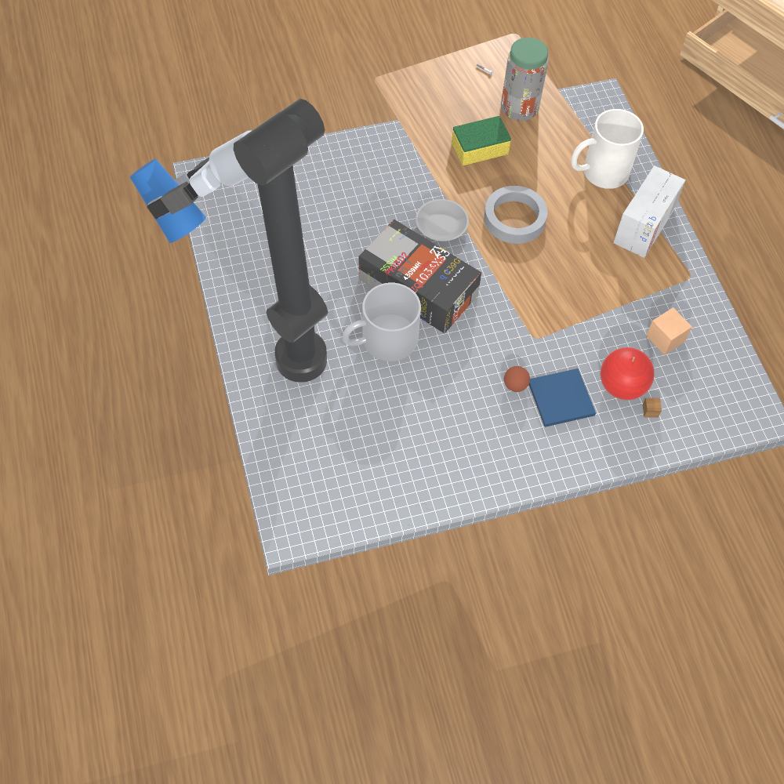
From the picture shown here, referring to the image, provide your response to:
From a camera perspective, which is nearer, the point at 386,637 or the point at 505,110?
the point at 505,110

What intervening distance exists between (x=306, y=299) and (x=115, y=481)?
102.1 cm

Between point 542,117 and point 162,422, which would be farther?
point 162,422

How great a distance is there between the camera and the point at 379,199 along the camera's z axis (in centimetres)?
187.1

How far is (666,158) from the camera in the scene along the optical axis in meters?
2.874

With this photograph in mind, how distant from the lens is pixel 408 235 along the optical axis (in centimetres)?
175.4

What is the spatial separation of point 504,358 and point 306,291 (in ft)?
1.191

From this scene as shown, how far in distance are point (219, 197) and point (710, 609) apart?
129.5cm

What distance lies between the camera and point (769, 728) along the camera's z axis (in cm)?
216.0

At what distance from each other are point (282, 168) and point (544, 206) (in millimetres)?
663

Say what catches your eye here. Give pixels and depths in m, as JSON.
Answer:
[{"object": "box", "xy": [648, 211], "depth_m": 1.772}, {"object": "cube", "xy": [669, 331], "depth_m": 1.702}]

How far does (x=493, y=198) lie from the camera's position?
6.060ft

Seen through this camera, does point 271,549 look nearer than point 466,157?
Yes

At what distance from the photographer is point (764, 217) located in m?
2.786

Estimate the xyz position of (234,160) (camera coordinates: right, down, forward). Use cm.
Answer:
(-22.3, -32.8, 156.2)

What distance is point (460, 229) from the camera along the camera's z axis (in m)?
1.834

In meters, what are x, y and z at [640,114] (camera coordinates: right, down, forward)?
(0.663, -0.743, 2.948)

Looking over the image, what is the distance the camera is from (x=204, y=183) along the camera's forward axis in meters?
1.585
